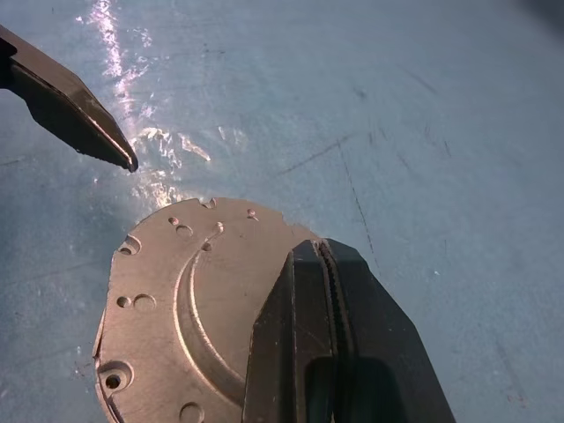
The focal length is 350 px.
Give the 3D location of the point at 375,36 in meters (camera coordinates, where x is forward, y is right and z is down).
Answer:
(0.303, 0.086, -0.154)

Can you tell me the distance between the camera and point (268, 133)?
8.79 inches

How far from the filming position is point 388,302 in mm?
71

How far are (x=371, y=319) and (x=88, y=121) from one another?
11.7 centimetres

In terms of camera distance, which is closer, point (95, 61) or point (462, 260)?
point (462, 260)

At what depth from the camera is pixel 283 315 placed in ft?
0.231

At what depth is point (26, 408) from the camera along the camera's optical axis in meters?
0.131

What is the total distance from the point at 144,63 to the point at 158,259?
179 millimetres

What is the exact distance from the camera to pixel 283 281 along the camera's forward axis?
82 mm

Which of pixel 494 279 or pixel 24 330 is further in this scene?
pixel 494 279

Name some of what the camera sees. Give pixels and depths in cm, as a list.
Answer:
- lid (171,312): 10.0 cm

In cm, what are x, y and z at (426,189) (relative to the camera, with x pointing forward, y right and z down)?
(22.2, 9.6, -1.5)

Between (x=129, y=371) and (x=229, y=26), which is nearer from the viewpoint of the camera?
(x=129, y=371)

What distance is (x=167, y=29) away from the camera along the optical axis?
0.258 m

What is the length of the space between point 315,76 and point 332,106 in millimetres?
32

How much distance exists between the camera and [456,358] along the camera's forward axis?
0.558 ft

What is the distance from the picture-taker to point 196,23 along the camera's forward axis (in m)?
0.269

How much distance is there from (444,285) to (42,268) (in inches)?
7.95
